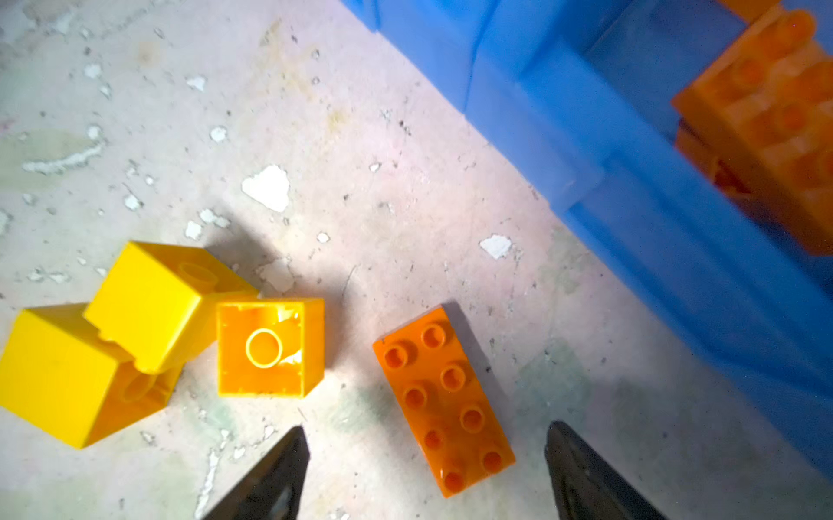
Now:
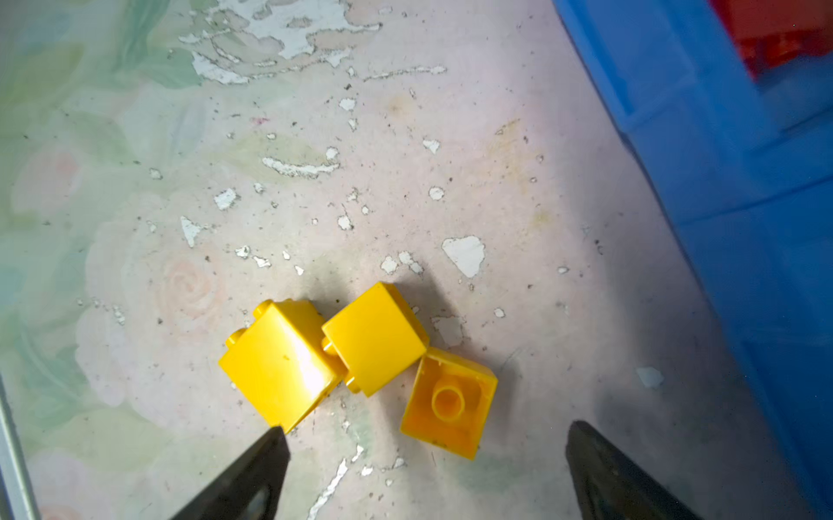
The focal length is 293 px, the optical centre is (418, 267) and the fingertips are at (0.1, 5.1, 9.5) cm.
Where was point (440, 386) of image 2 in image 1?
[250, 332]
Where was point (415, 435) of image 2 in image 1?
[237, 393]
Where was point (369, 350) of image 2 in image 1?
[141, 320]
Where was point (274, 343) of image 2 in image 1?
[38, 351]
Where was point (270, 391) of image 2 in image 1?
[55, 406]
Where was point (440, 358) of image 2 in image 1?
[242, 302]
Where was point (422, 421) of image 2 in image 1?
[241, 376]
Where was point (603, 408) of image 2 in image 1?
[458, 297]
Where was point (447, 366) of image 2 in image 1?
[251, 308]
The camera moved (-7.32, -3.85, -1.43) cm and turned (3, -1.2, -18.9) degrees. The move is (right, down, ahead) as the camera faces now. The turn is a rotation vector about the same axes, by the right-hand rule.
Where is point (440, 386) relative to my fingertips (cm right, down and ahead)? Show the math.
Same point in image 1: (250, 332)
Lens distortion: small
With the camera's turn undone = (250, 332) rotated by (-3, 1.2, 18.9) degrees = (242, 290)
Parallax in x = 242 - 440 = -198 px
Pixels from centre = 242 - 418 = -176 px
Depth = (focal length × move right - pixels from centre × move ahead) / parallax = (293 × (-7.32) - (-176) × (-1.43)) / (-198) = (-2144.76 - 251.68) / (-198) = -2396.44 / (-198) = 12.1 cm
Right of the camera ≈ 0.9 cm
Down from the camera ≈ 4.6 cm
Offset = (right, down, depth) - fingertips = (0.9, 4.6, 12.1) - (0.1, 5.1, 9.5) = (0.8, -0.5, 2.6) cm
Between the fingers? no
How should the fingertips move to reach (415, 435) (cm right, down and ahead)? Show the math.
Same point in image 1: (237, 393)
Lens distortion: small
With the camera's turn undone = (237, 393) rotated by (-3, 1.2, 18.9) degrees = (209, 344)
Parallax in x = 209 - 415 = -206 px
Pixels from centre = 209 - 418 = -209 px
Depth = (focal length × move right - pixels from centre × move ahead) / parallax = (293 × (-7.32) - (-209) × (-1.43)) / (-206) = (-2144.76 - 298.87) / (-206) = -2443.63 / (-206) = 11.9 cm
Right of the camera ≈ -0.1 cm
Down from the camera ≈ 6.4 cm
Offset = (right, down, depth) - fingertips = (-0.1, 6.4, 11.9) - (0.1, 5.1, 9.5) = (-0.2, 1.3, 2.4) cm
Between the fingers? no
